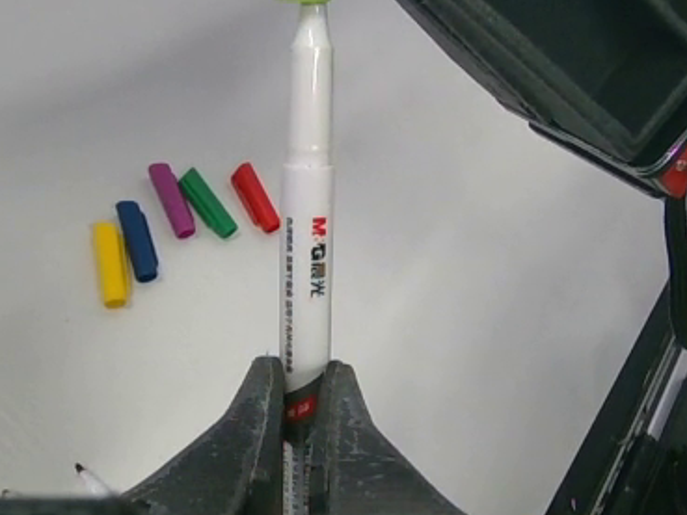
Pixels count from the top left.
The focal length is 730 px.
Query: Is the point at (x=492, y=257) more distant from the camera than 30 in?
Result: No
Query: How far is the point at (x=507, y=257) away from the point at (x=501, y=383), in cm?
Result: The distance is about 9.9 cm.
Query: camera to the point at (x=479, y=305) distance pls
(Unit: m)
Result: About 0.458 m.
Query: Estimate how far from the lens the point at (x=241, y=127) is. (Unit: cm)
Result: I'd say 43.7 cm.
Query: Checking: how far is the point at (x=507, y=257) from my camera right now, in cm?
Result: Roughly 49.5 cm.
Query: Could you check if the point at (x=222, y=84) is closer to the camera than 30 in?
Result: Yes
